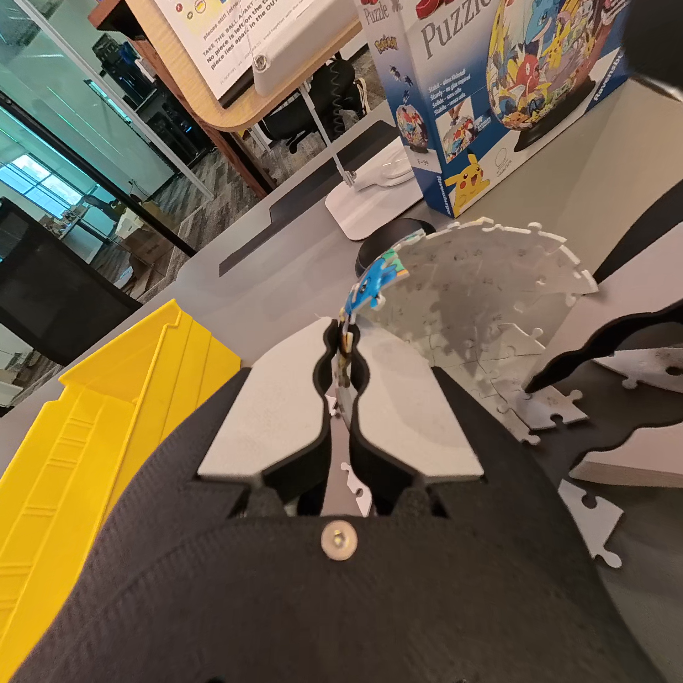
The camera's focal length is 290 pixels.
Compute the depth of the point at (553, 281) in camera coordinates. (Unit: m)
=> 0.148 m.
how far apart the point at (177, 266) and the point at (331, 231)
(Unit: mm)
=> 3183 mm.
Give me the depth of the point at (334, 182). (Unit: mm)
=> 473 mm.
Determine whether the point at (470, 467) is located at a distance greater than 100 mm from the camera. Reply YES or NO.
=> NO.
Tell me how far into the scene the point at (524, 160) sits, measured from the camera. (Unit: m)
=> 0.272 m.
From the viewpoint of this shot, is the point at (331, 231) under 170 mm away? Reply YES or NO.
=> NO.
